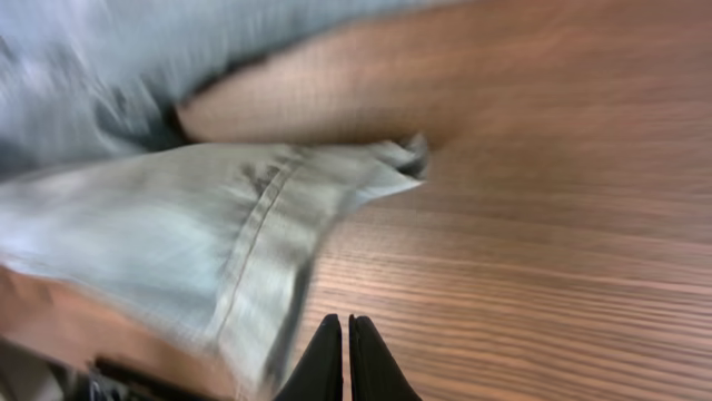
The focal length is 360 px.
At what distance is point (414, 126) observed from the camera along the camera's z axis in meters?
0.222

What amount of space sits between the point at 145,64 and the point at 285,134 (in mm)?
139

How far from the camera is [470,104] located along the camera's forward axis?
0.205 m

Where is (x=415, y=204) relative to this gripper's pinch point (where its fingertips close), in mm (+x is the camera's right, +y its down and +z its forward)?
(42, -31, 145)

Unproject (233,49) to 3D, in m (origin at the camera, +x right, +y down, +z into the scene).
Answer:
(-0.085, -0.107, 0.257)

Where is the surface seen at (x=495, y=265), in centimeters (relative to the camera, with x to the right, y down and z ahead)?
(9.1, 4.2, 23.0)

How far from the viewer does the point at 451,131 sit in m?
0.214

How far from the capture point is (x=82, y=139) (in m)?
0.363

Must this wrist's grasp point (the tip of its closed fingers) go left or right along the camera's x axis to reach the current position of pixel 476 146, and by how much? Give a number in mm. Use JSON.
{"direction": "right", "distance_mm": 73}

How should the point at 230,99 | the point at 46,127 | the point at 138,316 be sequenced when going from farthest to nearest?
the point at 138,316 → the point at 46,127 → the point at 230,99

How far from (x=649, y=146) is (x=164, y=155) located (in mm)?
340

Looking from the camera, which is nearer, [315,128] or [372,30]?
[372,30]

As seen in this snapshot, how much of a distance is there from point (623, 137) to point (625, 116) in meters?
0.010

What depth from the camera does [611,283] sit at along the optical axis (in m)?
0.204

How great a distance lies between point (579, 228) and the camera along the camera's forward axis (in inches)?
7.94

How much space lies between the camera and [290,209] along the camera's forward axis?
259 millimetres

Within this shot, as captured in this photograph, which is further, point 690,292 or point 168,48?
point 168,48

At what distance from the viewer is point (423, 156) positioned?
0.743ft

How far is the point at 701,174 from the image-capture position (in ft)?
0.561

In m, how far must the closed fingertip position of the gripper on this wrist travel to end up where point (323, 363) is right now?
0.030

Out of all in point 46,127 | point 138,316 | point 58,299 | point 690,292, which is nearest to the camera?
point 690,292

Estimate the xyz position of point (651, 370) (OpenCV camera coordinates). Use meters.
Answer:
(0.176, 0.101, 0.210)

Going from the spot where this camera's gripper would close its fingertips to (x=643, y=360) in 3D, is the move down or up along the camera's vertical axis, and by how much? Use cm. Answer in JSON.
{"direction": "down", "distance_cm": 6.0}

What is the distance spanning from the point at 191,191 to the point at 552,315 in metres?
0.272

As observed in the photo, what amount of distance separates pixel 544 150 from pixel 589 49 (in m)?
0.052

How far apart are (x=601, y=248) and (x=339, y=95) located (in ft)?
0.589

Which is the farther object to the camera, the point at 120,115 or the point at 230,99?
the point at 120,115
